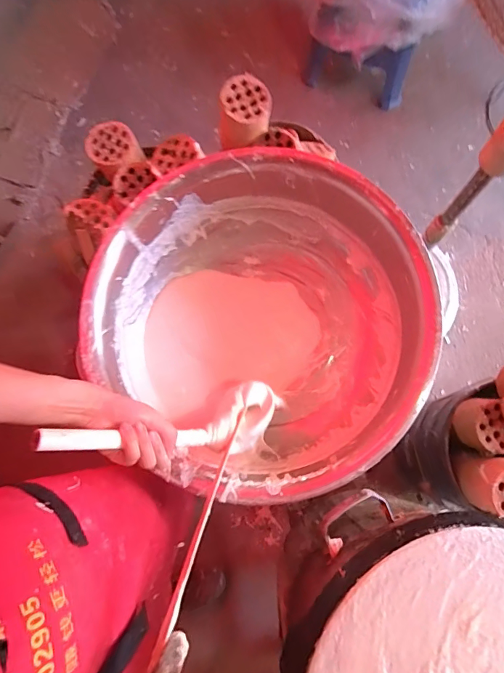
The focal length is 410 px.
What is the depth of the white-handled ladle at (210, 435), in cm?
50.6
